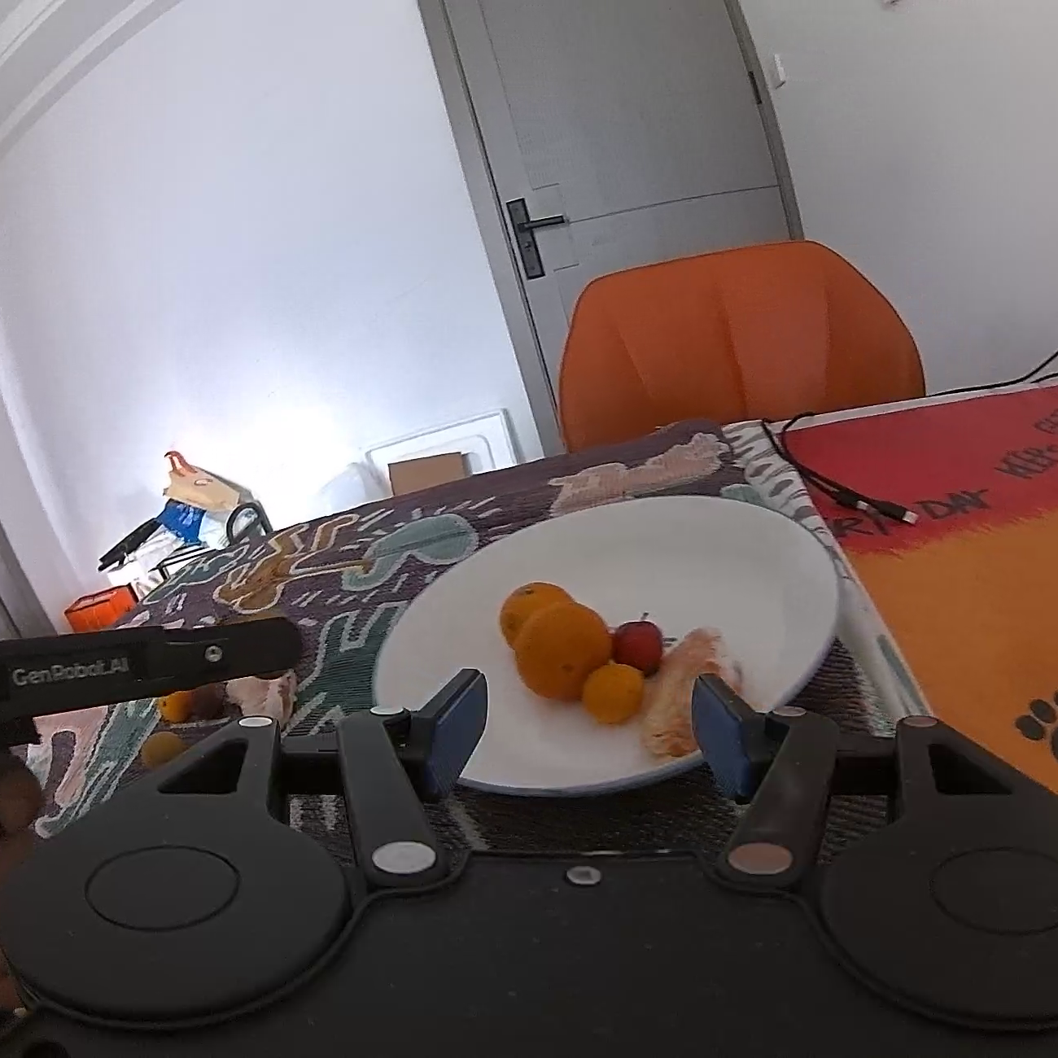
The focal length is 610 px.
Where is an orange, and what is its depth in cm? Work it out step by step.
Location: (565, 640)
Endpoints: (530, 689), (590, 609)
Apparent size = √((590 - 530)² + (689 - 609)²) = 100 px
True size ≈ 4.3 cm
Distance = focal length × true size / apparent size = 610 × 4.3 / 100 = 26.2 cm
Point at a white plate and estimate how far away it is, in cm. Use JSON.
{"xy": [691, 563], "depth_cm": 31.1}
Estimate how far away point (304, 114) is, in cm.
135.1
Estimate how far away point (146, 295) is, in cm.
156.6
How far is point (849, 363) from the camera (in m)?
0.712
